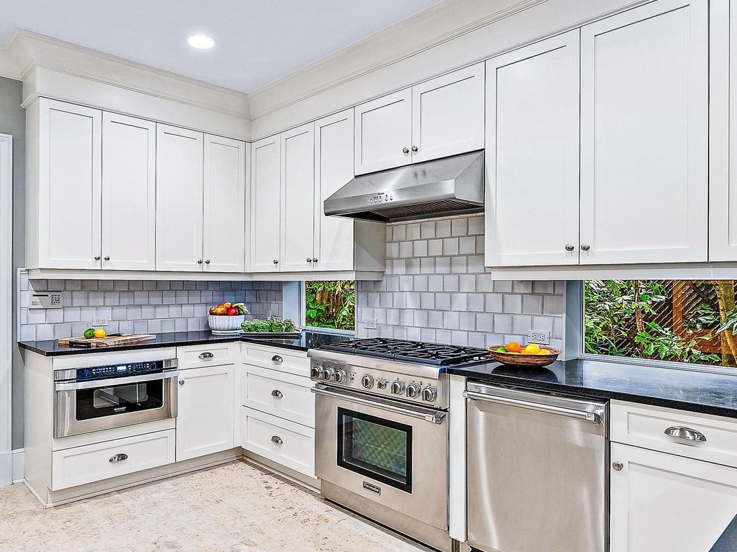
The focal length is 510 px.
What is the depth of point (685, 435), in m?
1.760
